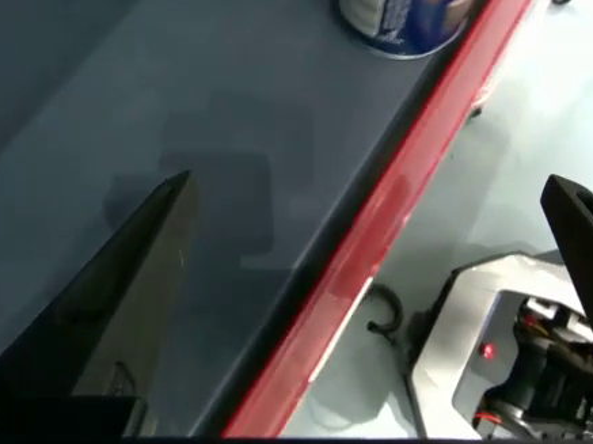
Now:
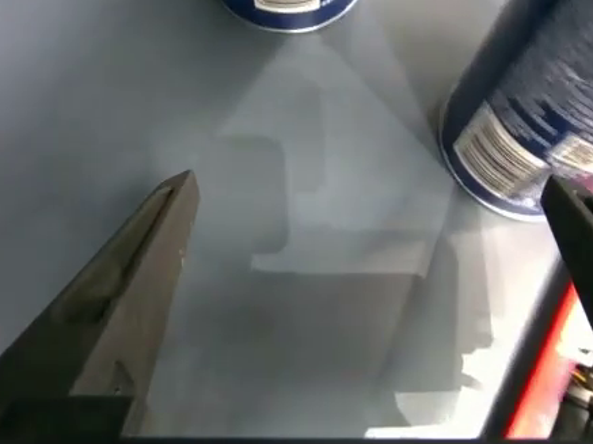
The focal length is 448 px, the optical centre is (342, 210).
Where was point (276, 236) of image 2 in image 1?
[218, 44]
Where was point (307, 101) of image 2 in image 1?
out of view
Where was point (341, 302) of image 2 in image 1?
[265, 89]
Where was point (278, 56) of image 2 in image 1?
out of view
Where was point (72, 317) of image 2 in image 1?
on the gripper
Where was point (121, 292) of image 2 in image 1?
on the gripper
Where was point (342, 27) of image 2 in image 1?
out of view
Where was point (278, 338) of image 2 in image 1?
[216, 113]
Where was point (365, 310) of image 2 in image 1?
[284, 95]
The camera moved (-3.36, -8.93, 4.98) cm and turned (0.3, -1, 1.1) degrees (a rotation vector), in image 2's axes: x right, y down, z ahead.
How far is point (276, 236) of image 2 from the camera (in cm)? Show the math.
Match in image 1: (218, 44)
Lens distortion: small
With the camera's turn undone = (218, 44) rotated by (-0.3, 1, -1.1) degrees = (223, 50)
Shift in y = 50 - 236 = -186 px
Pixels from centre = 50 - 210 = -160 px
Depth = (focal length × move down - pixels from centre × move ahead) / shift = (448 × (-8.93) - (-160) × 4.98) / (-186) = (-4000.64 - (-796.8)) / (-186) = -3203.84 / (-186) = 17.2 cm
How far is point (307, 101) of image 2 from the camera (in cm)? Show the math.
Match in image 1: out of view, so can't triangulate
Estimated depth ≈ 18.6 cm
